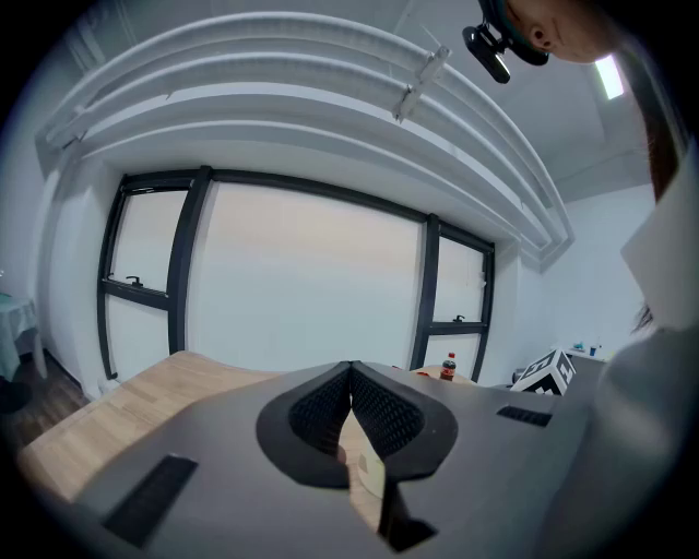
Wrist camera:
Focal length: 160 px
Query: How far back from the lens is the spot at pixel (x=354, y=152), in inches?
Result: It's about 28.5 in away.
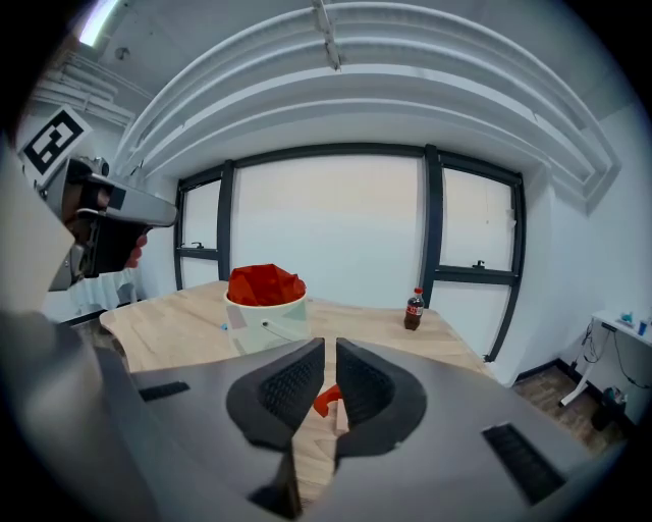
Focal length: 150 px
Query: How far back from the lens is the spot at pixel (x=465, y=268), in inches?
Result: It's about 34.8 in away.
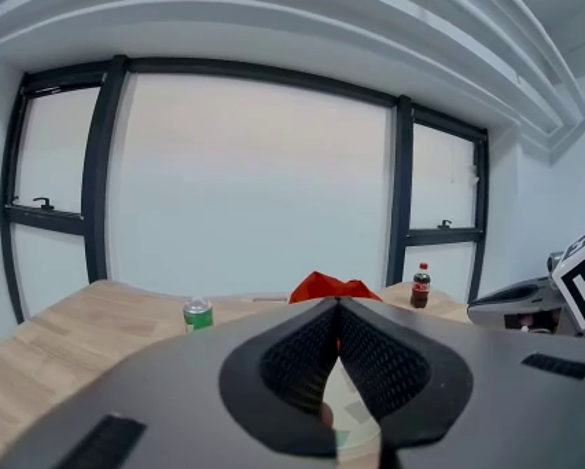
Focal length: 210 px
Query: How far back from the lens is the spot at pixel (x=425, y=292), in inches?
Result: It's about 24.5 in away.
